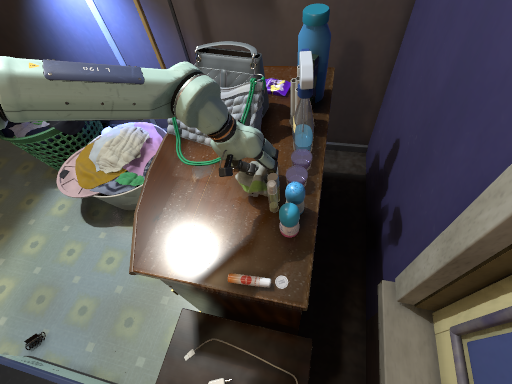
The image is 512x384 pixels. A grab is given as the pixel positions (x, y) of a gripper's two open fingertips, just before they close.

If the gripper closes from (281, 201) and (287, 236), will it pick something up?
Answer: Yes

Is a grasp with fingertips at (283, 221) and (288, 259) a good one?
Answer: No

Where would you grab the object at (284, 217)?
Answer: [[274, 217], [304, 217]]

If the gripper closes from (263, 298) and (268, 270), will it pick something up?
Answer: Yes

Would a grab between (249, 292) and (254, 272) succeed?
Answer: Yes

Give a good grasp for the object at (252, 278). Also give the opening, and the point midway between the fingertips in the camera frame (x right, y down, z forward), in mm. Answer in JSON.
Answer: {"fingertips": [[247, 291], [251, 272]], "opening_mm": 39, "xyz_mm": [-13, 181, 542]}

